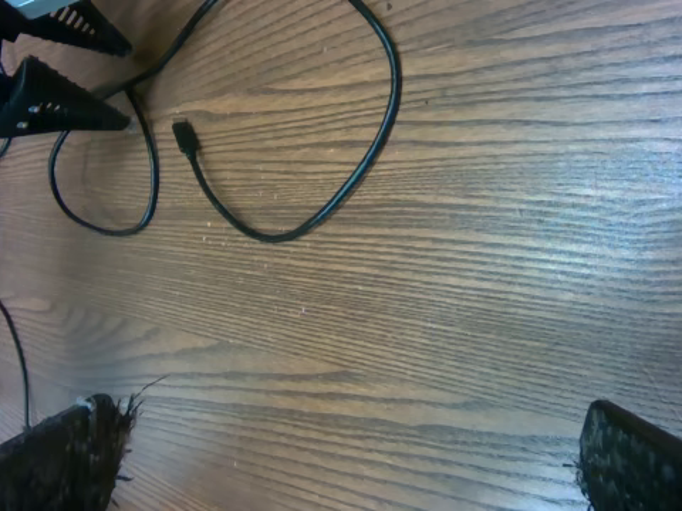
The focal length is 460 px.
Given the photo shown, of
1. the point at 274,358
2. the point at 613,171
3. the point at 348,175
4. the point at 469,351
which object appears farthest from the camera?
the point at 274,358

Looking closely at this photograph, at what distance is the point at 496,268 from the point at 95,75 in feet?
1.234

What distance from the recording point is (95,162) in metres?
0.405

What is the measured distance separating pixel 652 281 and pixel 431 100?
0.404 feet

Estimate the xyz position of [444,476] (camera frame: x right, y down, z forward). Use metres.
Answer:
(0.050, 0.108, 0.222)

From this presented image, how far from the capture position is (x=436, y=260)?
220mm

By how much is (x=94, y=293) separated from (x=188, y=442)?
0.544 feet

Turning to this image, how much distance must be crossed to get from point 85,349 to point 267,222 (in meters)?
0.261

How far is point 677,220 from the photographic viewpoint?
0.163 m

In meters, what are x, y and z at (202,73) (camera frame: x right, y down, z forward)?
(-0.094, -0.125, 0.317)

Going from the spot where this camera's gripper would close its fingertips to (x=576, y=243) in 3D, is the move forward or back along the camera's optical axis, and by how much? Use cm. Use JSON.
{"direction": "forward", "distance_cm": 8.8}

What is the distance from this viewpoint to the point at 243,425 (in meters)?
0.307

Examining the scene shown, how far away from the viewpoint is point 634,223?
171 millimetres

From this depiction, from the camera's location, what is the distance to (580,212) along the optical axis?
7.16 inches

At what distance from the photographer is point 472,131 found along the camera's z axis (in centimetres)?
20.7

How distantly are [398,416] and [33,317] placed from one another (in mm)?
437

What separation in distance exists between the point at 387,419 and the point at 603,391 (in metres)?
0.106

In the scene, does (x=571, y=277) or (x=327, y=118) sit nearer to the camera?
(x=571, y=277)

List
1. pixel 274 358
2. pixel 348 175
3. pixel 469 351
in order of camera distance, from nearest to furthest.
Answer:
1. pixel 469 351
2. pixel 348 175
3. pixel 274 358

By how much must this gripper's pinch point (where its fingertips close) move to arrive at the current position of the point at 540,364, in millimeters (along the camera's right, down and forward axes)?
(82, 12, 99)

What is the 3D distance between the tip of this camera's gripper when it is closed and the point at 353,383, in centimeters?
16.2

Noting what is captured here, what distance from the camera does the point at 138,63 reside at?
361mm

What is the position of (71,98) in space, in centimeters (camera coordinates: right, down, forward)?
(-16.9, -9.9, 29.5)

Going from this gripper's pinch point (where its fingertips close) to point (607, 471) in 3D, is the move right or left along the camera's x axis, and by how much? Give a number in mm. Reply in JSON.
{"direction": "right", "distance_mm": 46}

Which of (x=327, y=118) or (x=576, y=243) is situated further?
(x=327, y=118)

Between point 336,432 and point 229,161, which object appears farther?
point 229,161

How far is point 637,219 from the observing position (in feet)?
0.559
